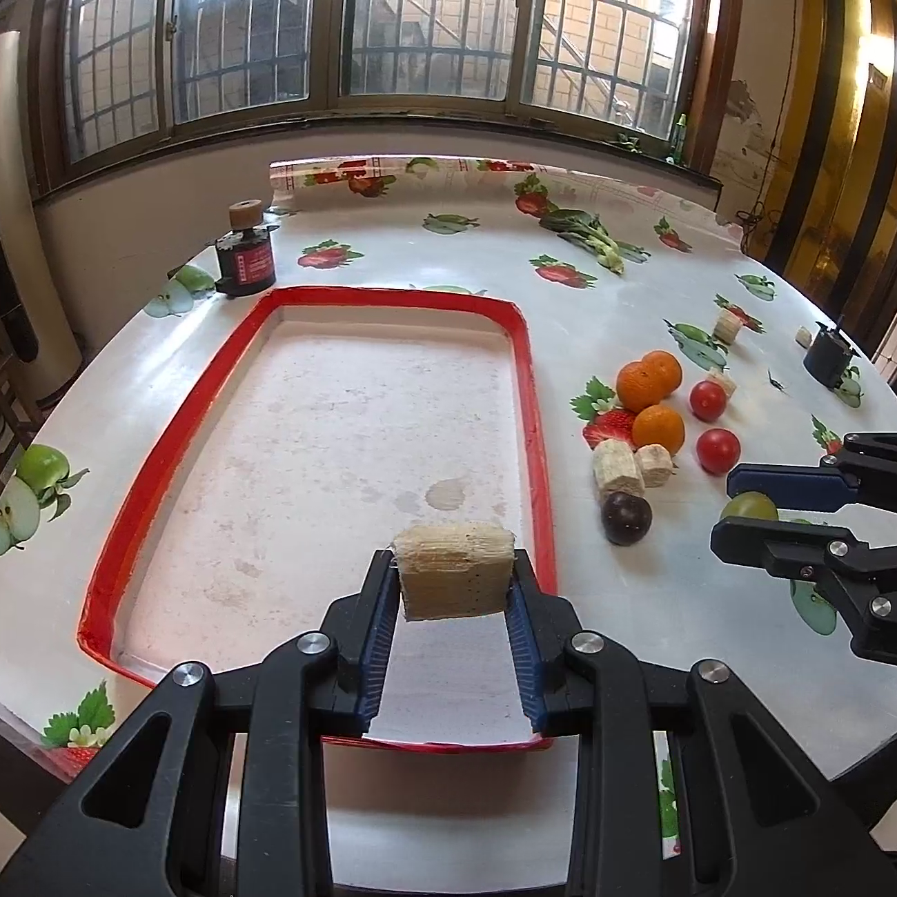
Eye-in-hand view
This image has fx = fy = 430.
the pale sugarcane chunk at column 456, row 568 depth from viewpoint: 102 millimeters.
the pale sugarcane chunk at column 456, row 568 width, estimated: 28 millimeters.
